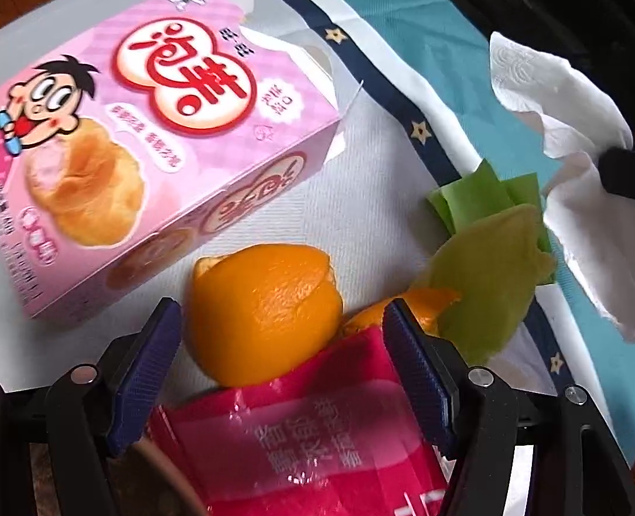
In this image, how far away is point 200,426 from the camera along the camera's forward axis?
131mm

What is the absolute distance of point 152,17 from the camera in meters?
0.131

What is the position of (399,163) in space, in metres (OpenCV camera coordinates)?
(0.048, -0.053, 0.198)

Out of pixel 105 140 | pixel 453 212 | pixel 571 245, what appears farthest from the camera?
pixel 453 212

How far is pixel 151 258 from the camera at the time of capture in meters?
0.131

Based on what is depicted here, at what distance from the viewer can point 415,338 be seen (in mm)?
97

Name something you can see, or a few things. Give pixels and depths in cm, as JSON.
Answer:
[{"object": "pink snack box", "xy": [150, 144], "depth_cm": 11.9}, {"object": "orange peel", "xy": [266, 309], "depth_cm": 12.6}, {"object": "red plastic wrapper", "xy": [320, 478], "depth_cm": 12.9}]

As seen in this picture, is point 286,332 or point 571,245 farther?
point 286,332

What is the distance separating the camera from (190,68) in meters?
0.129

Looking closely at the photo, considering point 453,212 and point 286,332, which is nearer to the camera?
point 286,332

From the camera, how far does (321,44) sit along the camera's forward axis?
8.15 inches

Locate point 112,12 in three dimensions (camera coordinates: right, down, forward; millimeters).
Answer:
(-142, -170, 177)

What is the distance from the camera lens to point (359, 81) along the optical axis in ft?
0.675

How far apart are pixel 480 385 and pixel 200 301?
10.0 centimetres

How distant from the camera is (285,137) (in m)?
0.135

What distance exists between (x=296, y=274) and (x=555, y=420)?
99 millimetres

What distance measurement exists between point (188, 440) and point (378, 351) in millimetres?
85

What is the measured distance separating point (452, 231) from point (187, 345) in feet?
0.480
